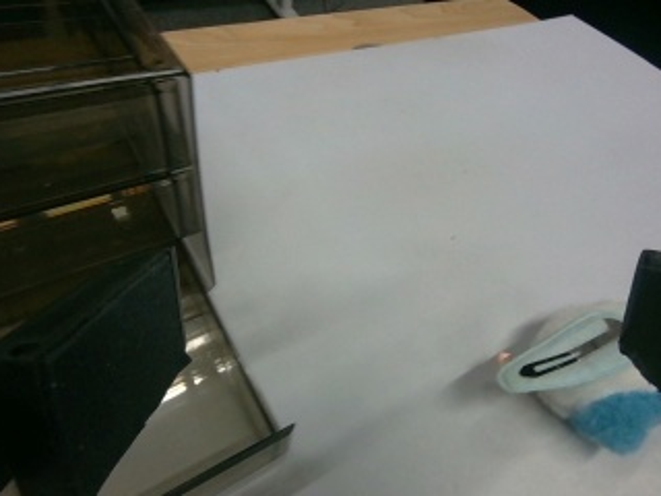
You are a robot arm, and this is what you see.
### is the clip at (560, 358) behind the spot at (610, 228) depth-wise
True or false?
false

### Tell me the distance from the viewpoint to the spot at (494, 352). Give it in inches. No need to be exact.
8 inches from the camera.

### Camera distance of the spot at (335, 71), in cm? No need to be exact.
Close to 33 centimeters.

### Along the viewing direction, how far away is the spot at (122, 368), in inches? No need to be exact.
Depth: 3 inches.

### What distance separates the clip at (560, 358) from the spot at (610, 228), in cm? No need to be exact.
Somewhere around 13 centimeters.

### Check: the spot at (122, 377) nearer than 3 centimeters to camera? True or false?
false

